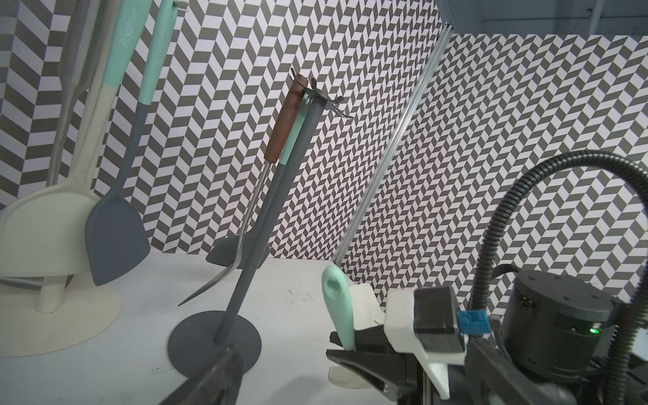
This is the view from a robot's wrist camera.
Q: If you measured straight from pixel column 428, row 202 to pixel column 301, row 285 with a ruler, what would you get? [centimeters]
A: About 50.4 centimeters.
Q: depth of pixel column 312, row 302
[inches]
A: The depth is 24.6 inches.
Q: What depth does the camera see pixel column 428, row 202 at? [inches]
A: The depth is 31.4 inches.
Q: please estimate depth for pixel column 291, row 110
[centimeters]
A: Approximately 30.4 centimeters.
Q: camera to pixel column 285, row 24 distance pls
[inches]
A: About 19.7 inches.
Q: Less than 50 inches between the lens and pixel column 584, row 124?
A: Yes
